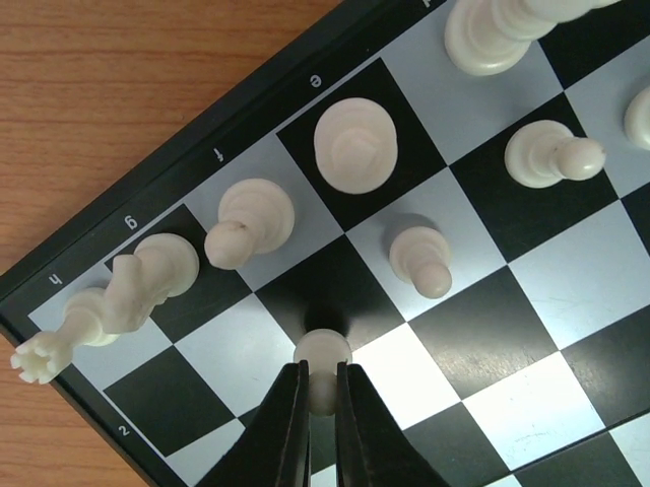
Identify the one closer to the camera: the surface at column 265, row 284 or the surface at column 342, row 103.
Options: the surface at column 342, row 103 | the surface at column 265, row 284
the surface at column 342, row 103
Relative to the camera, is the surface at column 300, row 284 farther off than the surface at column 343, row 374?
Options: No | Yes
Yes
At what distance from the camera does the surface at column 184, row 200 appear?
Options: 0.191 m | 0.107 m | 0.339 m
0.107 m
